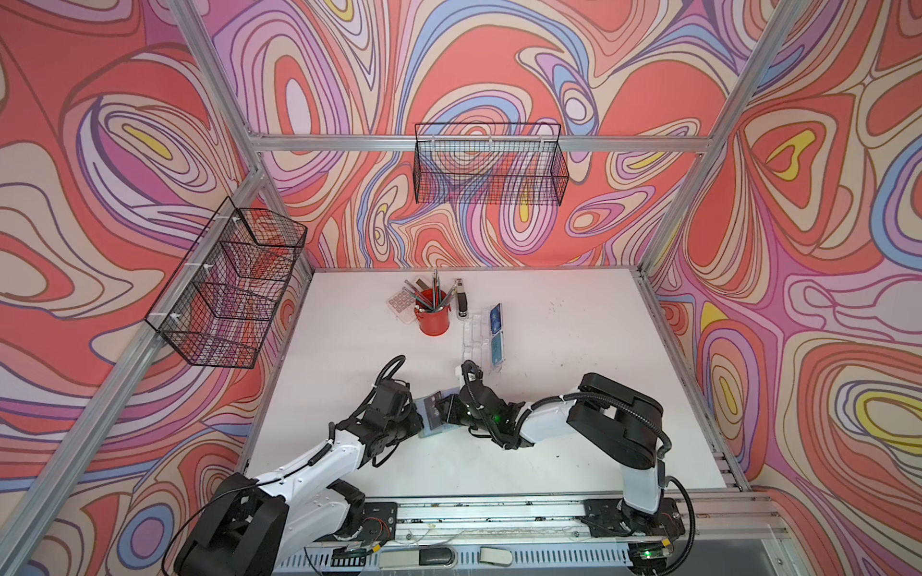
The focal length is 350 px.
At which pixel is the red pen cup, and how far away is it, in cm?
(432, 308), 104.2 cm
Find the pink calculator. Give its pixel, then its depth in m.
(403, 302), 1.124 m
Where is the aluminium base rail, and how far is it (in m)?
(406, 534), 0.728 m
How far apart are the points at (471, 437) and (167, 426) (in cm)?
59.5
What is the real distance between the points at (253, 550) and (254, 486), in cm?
7.3
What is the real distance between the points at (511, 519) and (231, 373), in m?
0.742
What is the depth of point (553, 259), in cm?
127.5
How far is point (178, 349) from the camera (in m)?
0.652
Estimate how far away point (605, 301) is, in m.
1.163
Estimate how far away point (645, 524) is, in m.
0.644
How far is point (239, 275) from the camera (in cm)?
83.5
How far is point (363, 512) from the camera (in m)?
0.682
